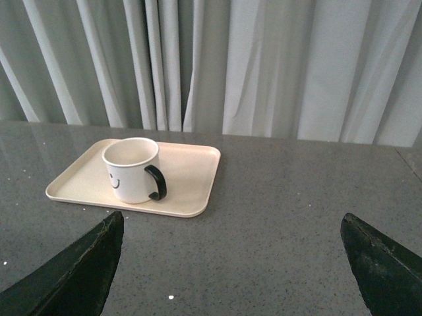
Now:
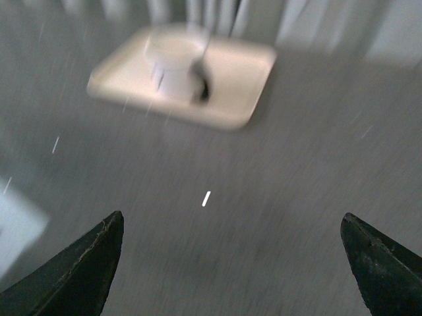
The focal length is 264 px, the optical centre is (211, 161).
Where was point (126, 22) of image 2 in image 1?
[85, 131]
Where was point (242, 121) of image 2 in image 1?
[200, 208]
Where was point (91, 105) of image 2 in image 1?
[49, 212]
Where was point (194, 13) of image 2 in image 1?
[147, 119]
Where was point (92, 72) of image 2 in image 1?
[51, 181]
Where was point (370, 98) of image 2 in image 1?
[308, 171]
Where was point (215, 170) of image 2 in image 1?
[179, 260]
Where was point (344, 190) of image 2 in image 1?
[304, 258]
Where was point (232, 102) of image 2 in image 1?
[189, 191]
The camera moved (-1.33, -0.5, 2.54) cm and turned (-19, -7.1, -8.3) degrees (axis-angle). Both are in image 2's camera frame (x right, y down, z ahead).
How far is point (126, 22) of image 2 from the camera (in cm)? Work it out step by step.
Same point in image 1: (85, 131)
Lens distortion: small
Corrected for the turn = (85, 131) rotated by (19, 7.1, 8.3) degrees = (124, 22)
Parallax in x = 124 - 126 = -2 px, too small to triangulate
Depth: about 70.2 cm
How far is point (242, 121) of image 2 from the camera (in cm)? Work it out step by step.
Same point in image 1: (200, 208)
Lens distortion: small
Corrected for the turn = (200, 208) rotated by (19, 7.1, 8.3) degrees = (233, 120)
Parallax in x = 233 - 242 = -9 px, too small to triangulate
Depth: about 43.1 cm
